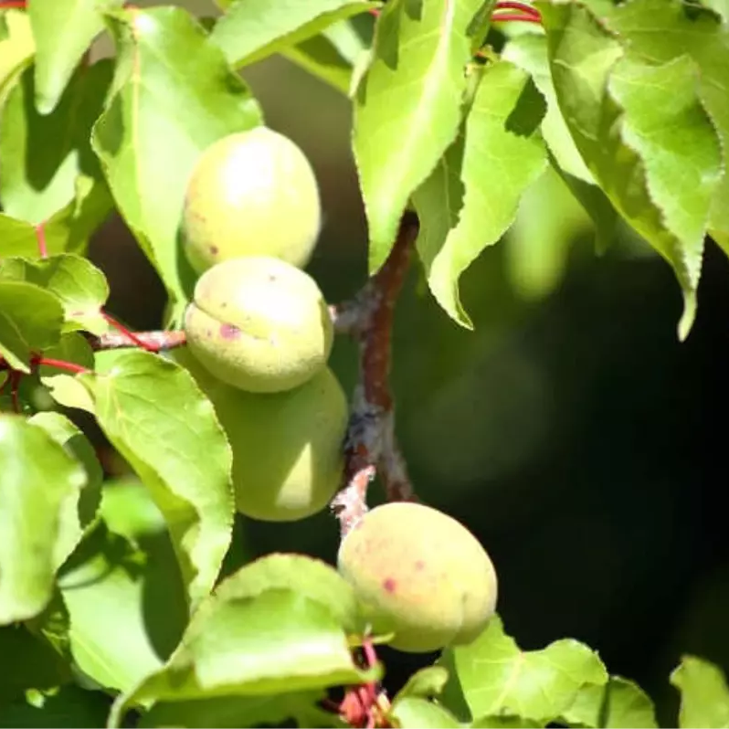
Input: What's the spatial distance between the apricot with dark spot near (419, 576) and the green leaf near (480, 180), in inches? Just the number.
Output: 3.9
Input: Are the camera and the shaded leaf near (158, 125) separated by more than 14 in? Return a boolean.
Output: true
Input: What's the depth to the yellow-green apricot near (279, 442), in inches? Just the number.
Output: 20.0
Input: If you stretched a string from the shaded leaf near (158, 125) straight to the brown twig near (375, 388), how long would it be, in inches? Just the number.
Output: 3.6
Input: Has the brown twig near (375, 388) got more than 10 in of space between it and the camera? Return a boolean.
Output: true
